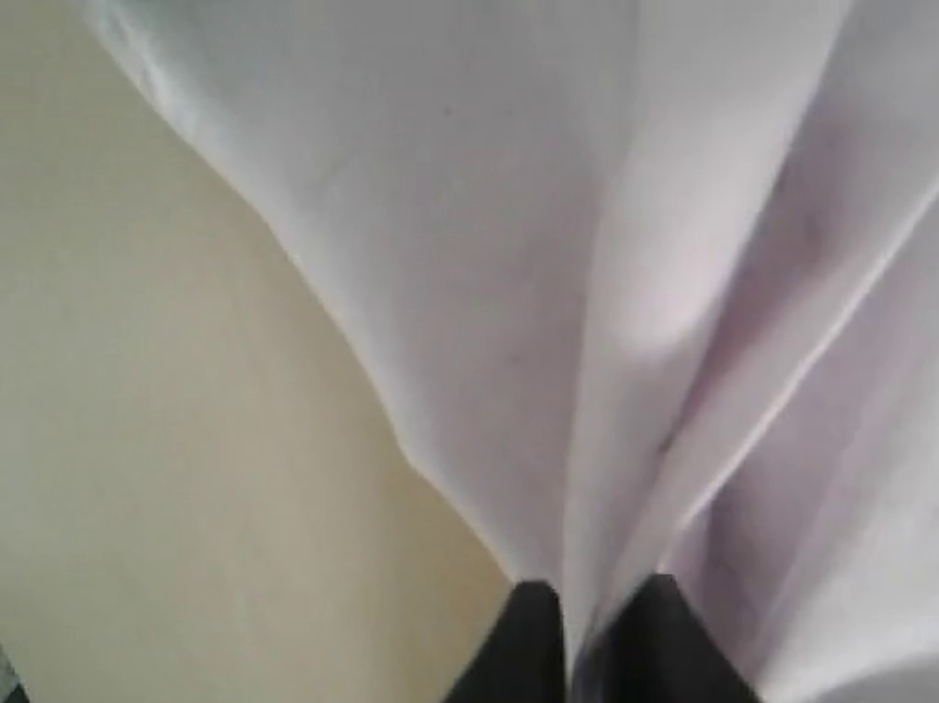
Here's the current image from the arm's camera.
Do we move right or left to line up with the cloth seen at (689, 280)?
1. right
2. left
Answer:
1
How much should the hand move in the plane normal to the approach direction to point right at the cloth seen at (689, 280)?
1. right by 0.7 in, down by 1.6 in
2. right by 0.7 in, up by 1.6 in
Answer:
2
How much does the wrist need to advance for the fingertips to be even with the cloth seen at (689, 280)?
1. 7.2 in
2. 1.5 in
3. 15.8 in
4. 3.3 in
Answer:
2
